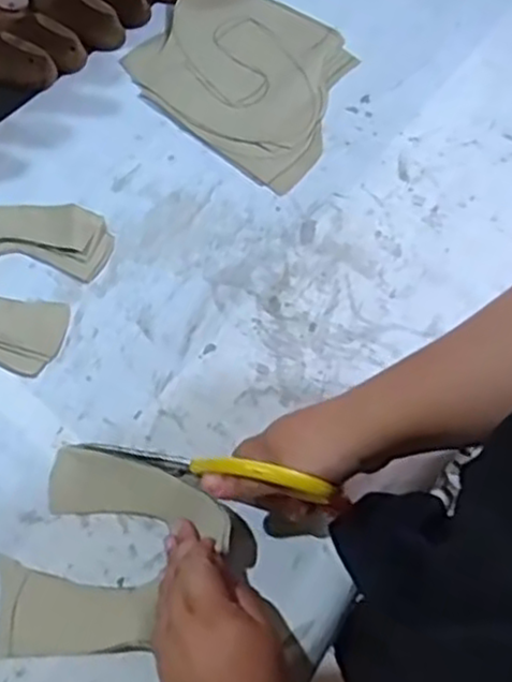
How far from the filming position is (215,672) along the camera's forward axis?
0.51m

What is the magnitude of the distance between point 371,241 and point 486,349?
267mm

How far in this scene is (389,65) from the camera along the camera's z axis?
0.82m

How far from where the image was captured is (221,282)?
0.70 metres

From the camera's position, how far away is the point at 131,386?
2.159 feet

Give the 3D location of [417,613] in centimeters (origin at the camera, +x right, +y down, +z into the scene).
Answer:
(7.0, 11.8, 36.4)

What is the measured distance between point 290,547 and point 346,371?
15.3cm

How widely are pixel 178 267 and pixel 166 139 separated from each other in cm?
16.0

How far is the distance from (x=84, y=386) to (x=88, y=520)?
111mm

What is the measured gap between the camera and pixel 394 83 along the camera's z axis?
0.81 m

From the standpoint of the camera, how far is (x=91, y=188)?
74.0cm

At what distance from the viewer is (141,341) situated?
0.68 meters

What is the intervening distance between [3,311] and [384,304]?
0.35 metres

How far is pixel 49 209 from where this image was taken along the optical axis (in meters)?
0.72

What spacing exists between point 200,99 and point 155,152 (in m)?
0.08

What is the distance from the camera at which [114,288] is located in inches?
27.54

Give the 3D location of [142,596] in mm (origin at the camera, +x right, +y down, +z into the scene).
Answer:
(-87, 183, 586)

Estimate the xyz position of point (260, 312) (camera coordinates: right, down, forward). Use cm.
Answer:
(0.2, -3.0, 69.0)
